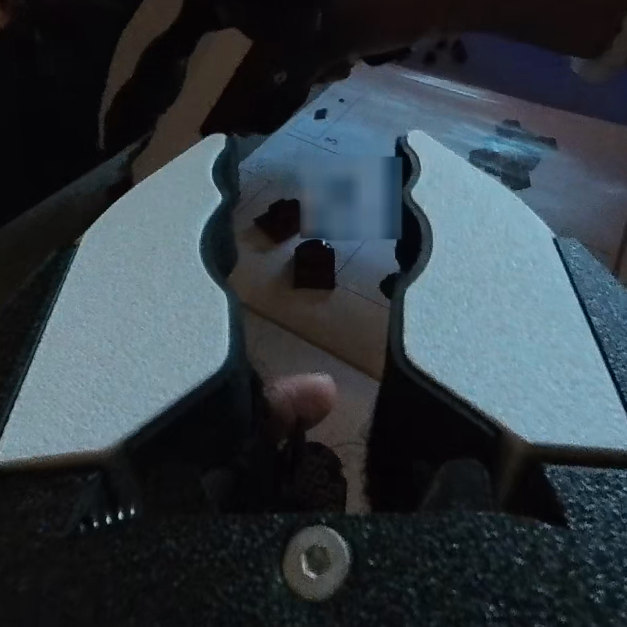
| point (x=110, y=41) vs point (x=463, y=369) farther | point (x=110, y=41) |
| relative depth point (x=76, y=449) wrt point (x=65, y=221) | -17.3 cm |
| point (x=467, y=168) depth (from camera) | 10.7 cm |
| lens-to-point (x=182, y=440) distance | 7.4 cm |
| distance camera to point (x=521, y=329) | 7.9 cm |
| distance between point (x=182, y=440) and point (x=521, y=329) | 4.7 cm |
